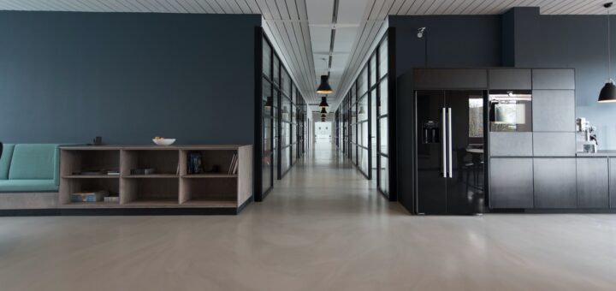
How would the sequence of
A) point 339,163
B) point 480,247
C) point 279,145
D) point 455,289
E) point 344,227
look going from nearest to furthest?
point 455,289
point 480,247
point 344,227
point 279,145
point 339,163

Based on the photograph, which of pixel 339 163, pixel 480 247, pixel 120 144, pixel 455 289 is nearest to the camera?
pixel 455 289

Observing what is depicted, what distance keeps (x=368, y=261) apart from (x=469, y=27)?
4.68m

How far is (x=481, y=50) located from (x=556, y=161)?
7.02 ft

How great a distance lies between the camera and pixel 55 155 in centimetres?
499

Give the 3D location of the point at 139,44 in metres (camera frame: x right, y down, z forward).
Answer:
(-2.78, -1.68, 5.78)

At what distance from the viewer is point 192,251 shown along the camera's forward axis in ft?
11.5

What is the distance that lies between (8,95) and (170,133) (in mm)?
2694

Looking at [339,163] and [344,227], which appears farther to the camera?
[339,163]

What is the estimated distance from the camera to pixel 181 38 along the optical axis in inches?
228

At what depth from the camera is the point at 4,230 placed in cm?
426

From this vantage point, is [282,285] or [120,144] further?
[120,144]

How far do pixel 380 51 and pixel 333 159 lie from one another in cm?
846

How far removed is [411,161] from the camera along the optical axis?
515 centimetres

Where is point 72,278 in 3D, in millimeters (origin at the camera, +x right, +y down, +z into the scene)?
(-1902, 1073, 2818)

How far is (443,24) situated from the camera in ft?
19.6

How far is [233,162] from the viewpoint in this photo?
17.3 ft

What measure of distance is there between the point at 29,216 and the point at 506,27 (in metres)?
7.89

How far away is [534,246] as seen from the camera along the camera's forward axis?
3.64 metres

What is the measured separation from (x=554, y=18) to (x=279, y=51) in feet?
17.5

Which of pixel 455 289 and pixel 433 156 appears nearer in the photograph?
pixel 455 289

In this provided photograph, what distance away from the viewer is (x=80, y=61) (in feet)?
18.9

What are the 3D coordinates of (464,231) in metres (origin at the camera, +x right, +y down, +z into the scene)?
(1.88, 1.04, 4.21)
